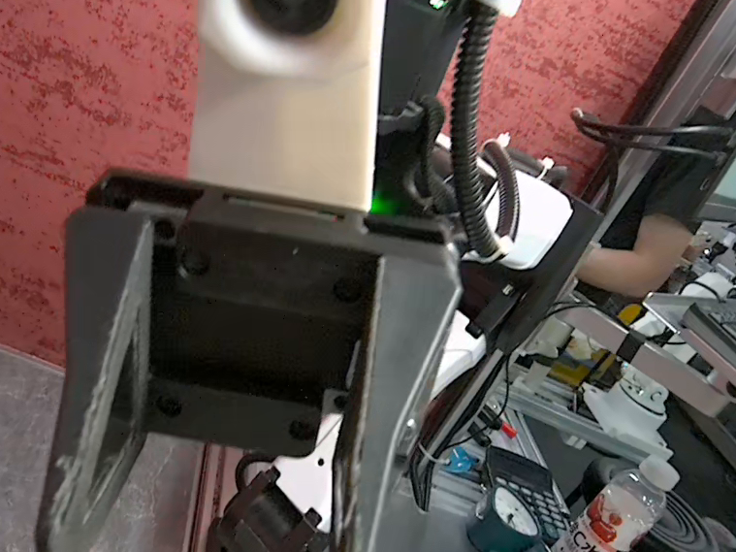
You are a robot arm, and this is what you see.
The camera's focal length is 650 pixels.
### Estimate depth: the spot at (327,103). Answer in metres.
Roughly 0.159 m.

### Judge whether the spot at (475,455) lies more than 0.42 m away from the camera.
Yes.

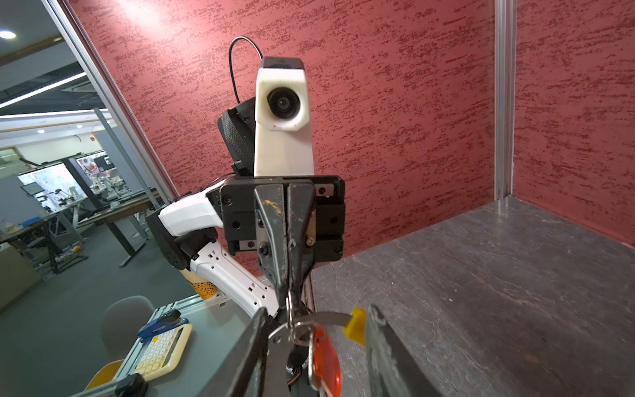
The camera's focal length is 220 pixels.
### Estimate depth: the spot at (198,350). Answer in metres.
Roughly 0.606 m.

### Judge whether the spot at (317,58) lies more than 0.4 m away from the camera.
Yes.

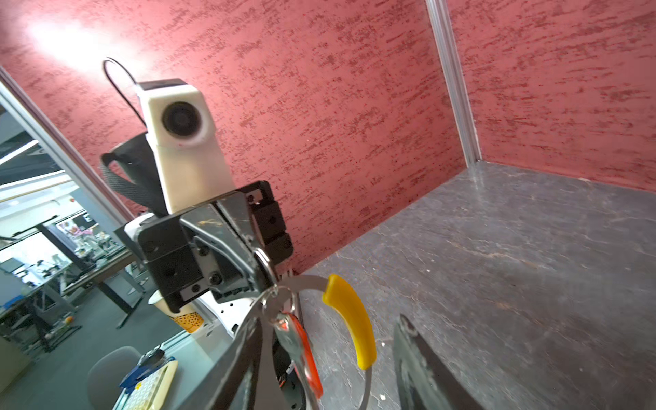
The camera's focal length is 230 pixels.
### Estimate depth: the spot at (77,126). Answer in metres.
Roughly 0.561 m.

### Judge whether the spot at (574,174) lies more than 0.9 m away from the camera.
No.

